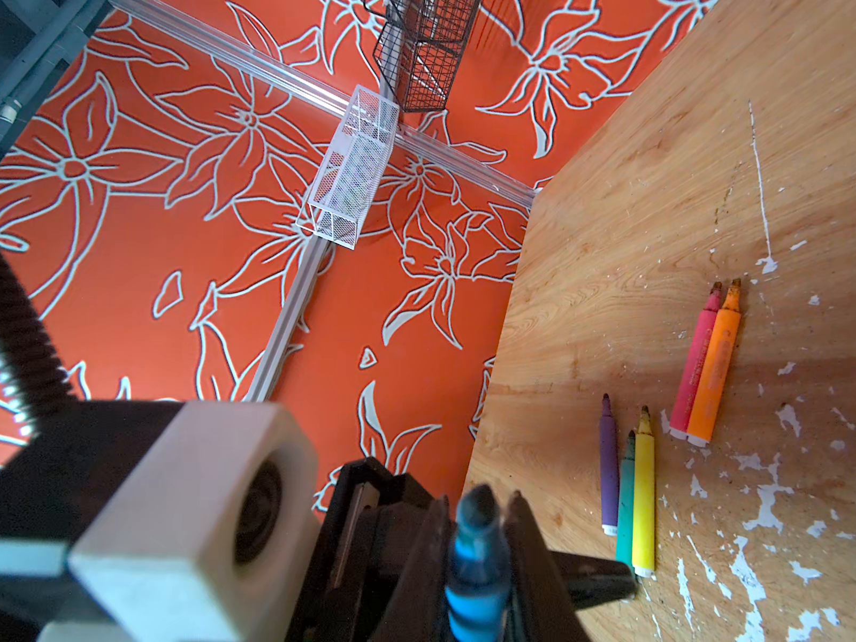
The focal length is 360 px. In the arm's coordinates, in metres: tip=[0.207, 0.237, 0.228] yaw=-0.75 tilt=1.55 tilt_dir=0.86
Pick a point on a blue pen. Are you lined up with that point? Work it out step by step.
Blue pen: at (475, 578)
Going straight down, the gripper lands at: (475, 516)
Error right in the image ~ 0.015 m
Error up in the image ~ -0.022 m
Image right, in the arm's axes = (cos(yaw), sin(yaw)) = (cos(-0.75), sin(-0.75)) = (0.732, -0.682)
Image up, in the arm's axes = (-sin(yaw), cos(yaw)) = (0.682, 0.732)
Move = error right * image right + error up * image up = 0.015 * (0.732, -0.682) + (-0.022) * (0.682, 0.732) = (-0.004, -0.026) m
Target = tip + move = (0.207, 0.237) + (-0.004, -0.026) = (0.203, 0.211) m
Length of the move = sqrt((-0.004)**2 + (-0.026)**2) = 0.026 m
Lined up (within 0.02 m)? 0.026 >= 0.02, so no
